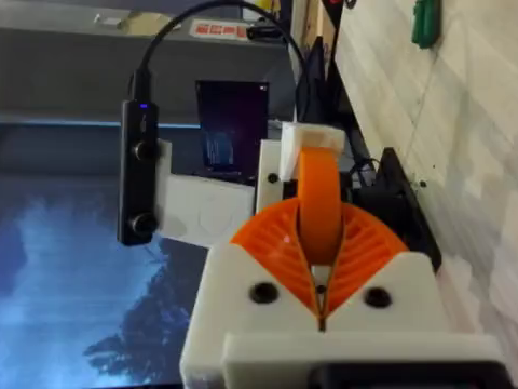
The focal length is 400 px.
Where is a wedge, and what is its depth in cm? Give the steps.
Pixel: (319, 205)
Endpoints: (299, 205), (342, 205)
Size in the image = 342 - 299 = 43 px
Physical size ≈ 2.0 cm
Depth = focal length × physical size / size in the image = 400 × 2.0 / 43 = 18.6 cm
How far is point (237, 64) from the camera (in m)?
3.466
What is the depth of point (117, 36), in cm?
330.4
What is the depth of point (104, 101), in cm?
358.8
